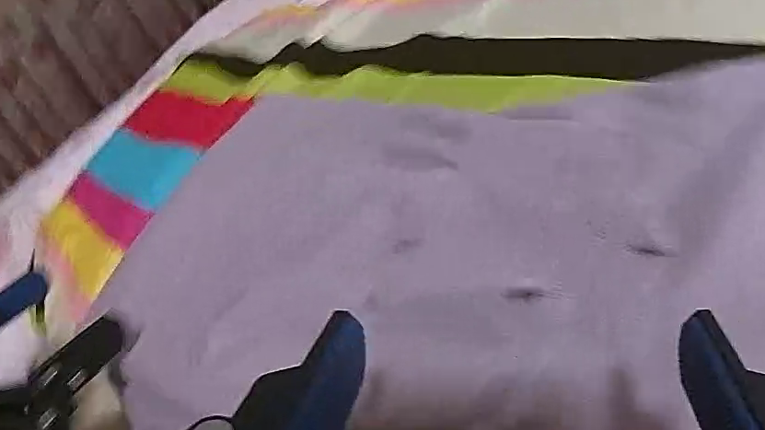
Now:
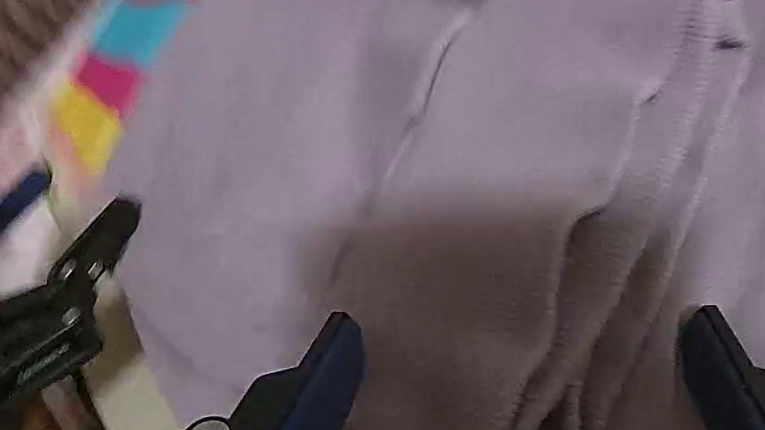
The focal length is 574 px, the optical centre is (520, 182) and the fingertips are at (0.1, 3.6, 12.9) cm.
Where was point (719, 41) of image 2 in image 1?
[643, 248]
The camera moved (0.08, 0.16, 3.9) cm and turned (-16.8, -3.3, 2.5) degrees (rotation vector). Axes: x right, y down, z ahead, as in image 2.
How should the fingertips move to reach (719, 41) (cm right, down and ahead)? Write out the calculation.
In image 1: (643, 248)
Lens distortion: too large to triangulate
Estimated depth ≈ 12.9 cm
Right of the camera ≈ 4.8 cm
Down from the camera ≈ -3.4 cm
From the fingertips = (right, down, depth) - fingertips = (4.8, -3.4, 12.9) - (0.1, 3.6, 12.9) = (4.7, -7.0, 0.0) cm
If I closed now, would that point be between the fingertips? no
